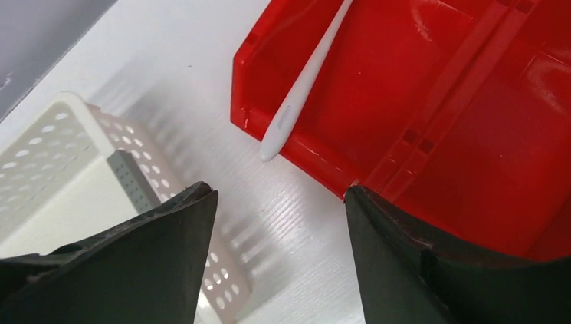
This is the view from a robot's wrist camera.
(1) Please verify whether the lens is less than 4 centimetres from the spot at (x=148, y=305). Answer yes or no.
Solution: no
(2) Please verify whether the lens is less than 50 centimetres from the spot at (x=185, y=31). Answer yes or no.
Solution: yes
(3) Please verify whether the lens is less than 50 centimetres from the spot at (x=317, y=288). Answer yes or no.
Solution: yes
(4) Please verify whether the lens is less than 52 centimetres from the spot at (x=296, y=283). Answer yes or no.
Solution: yes
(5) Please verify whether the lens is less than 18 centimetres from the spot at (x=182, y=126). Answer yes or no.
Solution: no
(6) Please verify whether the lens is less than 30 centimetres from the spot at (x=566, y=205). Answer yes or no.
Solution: yes
